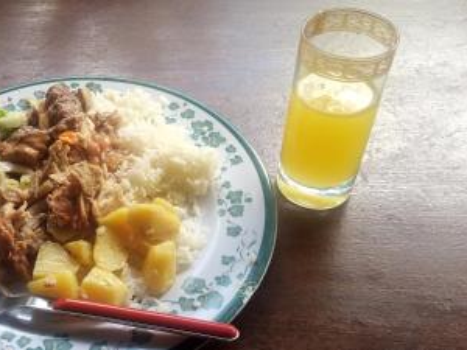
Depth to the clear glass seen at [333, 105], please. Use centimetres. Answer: Around 59.5 centimetres.
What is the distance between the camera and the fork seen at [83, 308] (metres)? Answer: Around 0.548 metres.
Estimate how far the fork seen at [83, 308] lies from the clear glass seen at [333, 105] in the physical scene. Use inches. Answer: Around 7.6 inches.
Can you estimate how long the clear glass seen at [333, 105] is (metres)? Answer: Around 0.123 metres.
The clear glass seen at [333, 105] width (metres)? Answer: Around 0.052 metres.
